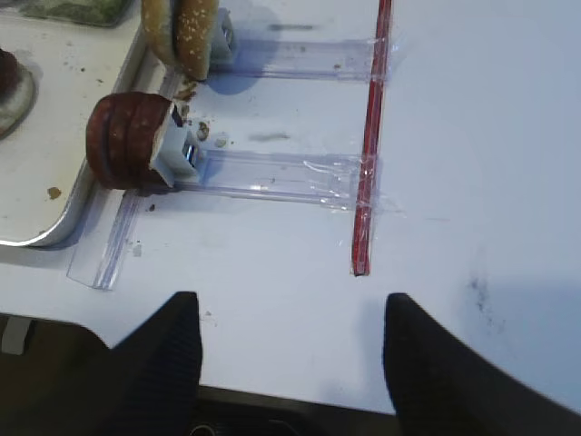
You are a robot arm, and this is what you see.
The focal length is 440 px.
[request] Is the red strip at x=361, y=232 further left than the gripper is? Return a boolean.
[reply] false
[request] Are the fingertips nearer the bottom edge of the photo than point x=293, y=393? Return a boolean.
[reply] false
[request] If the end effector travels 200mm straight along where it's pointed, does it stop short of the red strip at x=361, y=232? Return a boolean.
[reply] false
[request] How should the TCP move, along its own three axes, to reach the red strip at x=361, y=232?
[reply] 46mm to the right, 49mm down and 163mm forward
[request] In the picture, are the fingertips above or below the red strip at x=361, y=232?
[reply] below
